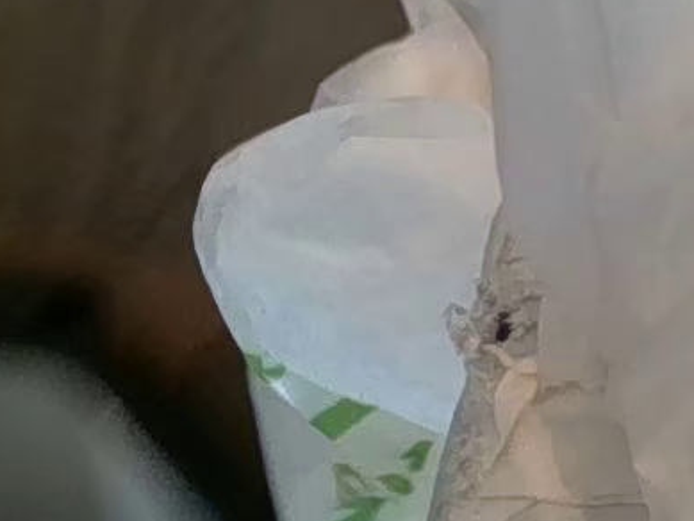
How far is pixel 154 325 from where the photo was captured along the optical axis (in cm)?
75.5

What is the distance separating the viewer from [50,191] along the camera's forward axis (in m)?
0.761

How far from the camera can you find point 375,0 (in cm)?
70.0

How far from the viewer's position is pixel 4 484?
492 millimetres

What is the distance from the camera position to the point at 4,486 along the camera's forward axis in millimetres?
493

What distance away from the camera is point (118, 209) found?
0.751 m

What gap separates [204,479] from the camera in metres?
0.498
